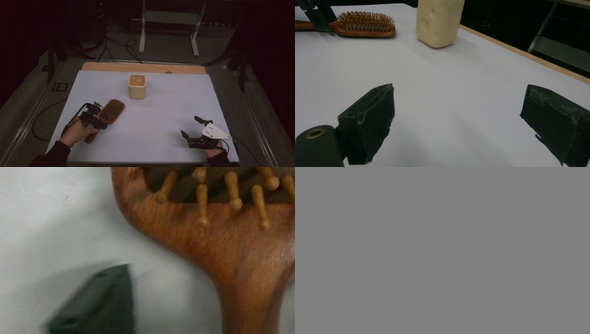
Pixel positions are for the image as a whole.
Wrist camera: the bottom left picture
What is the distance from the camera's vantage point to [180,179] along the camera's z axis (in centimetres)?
8.3

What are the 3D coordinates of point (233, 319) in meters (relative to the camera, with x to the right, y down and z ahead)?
(0.023, 0.019, 0.084)

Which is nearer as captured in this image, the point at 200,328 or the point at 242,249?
the point at 242,249

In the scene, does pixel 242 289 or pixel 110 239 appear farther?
pixel 110 239

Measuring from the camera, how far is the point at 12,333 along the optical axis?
114 mm

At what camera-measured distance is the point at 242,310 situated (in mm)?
83

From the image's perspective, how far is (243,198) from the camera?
3.20 inches

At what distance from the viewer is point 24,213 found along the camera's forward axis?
0.114m

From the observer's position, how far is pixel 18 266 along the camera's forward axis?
11.4 centimetres

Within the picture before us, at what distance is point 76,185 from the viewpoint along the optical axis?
0.370 feet

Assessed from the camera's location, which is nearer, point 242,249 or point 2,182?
point 242,249

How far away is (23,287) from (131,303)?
0.041m

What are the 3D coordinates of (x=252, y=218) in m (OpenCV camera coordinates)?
(0.028, -0.009, 0.083)

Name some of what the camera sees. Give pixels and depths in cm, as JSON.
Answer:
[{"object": "brown wooden paddle hairbrush", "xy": [252, 233], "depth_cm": 8.3}]

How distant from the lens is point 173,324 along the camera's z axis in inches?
4.30

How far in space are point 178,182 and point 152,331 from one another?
5.2 centimetres
